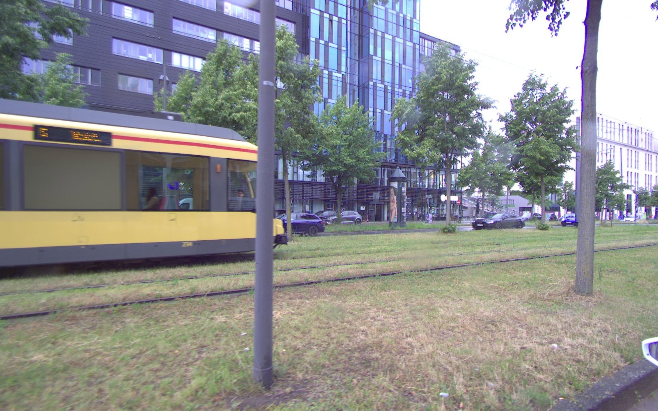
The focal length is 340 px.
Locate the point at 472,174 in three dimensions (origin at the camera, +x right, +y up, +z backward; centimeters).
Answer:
(1623, 375, -3874)

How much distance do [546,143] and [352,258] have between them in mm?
19868

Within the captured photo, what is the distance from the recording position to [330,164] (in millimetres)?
27326

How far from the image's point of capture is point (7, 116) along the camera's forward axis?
620 cm

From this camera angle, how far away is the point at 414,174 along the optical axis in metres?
57.9

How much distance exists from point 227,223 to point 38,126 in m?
3.96

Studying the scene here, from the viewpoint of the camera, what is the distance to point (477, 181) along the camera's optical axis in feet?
124

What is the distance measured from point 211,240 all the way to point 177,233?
0.77 metres

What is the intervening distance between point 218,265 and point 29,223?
3514 mm

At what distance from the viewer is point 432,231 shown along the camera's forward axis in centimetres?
1934

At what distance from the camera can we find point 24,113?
6494 mm

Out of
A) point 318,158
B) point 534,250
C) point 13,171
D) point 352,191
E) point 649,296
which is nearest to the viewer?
point 649,296

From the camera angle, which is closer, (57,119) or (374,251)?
(57,119)

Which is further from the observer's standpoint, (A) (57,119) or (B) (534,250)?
(B) (534,250)

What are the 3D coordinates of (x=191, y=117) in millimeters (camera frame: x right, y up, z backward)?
(-3380, 2082, -8120)

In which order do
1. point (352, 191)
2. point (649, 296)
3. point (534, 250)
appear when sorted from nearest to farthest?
point (649, 296)
point (534, 250)
point (352, 191)

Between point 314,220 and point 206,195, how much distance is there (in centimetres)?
1306

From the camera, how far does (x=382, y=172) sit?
49.8 metres

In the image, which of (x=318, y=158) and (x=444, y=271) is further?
(x=318, y=158)

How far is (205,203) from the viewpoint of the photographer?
8.05 meters

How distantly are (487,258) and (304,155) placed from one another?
70.6 ft

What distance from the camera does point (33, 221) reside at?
20.8ft

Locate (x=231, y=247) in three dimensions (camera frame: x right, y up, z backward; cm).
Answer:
(-243, -92, -817)
